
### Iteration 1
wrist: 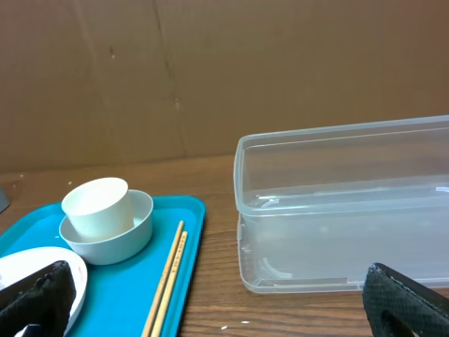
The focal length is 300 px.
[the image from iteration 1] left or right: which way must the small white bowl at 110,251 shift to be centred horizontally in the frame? right

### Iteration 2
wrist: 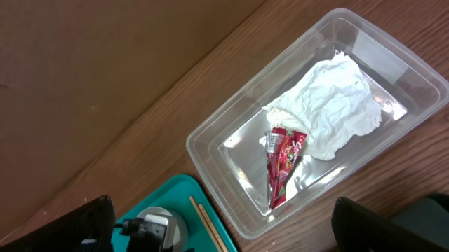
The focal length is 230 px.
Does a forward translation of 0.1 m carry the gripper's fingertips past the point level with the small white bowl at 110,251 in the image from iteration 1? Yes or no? no
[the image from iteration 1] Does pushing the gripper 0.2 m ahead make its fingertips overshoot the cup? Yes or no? no
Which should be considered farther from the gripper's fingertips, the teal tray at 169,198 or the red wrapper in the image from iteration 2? teal tray
